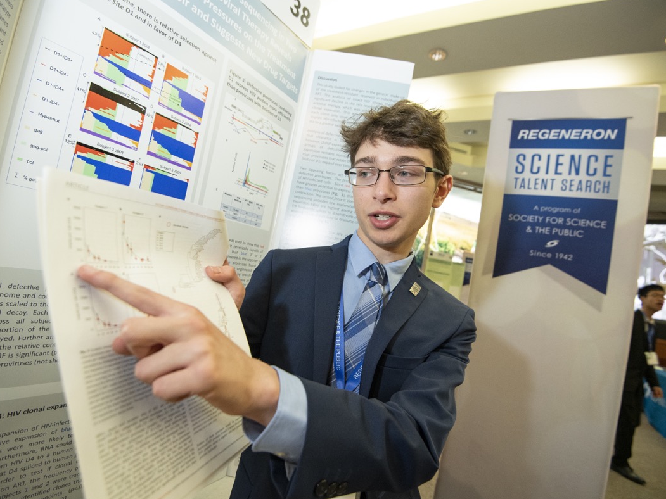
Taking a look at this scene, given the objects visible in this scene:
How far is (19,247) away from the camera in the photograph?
0.89 meters

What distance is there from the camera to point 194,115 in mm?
1292

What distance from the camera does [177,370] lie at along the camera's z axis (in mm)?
490

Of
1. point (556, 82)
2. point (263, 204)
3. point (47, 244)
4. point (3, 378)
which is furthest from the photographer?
point (556, 82)

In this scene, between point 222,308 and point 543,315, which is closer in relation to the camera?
point 222,308

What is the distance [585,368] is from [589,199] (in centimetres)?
83

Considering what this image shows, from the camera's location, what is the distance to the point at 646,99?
1728 millimetres

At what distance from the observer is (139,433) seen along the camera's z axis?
0.54 m

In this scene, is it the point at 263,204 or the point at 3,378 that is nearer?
the point at 3,378

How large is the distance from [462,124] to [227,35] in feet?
15.0

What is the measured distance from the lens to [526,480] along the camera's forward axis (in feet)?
5.81

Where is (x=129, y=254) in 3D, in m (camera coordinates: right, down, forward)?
(-0.34, 0.01, 0.58)

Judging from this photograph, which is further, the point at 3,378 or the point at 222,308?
the point at 3,378

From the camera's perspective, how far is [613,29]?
3111mm

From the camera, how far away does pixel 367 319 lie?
1.06 metres

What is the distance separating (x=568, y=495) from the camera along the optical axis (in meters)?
1.71

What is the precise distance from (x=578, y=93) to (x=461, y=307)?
1451 mm

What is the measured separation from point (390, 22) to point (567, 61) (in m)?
1.91

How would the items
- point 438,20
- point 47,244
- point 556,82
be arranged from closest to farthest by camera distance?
1. point 47,244
2. point 438,20
3. point 556,82

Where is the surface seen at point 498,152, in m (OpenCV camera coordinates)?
(0.91, -0.54, 1.97)

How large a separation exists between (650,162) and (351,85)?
1484 millimetres

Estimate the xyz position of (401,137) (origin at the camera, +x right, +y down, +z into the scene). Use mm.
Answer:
(232, -381, 1203)

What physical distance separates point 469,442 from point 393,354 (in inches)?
48.9
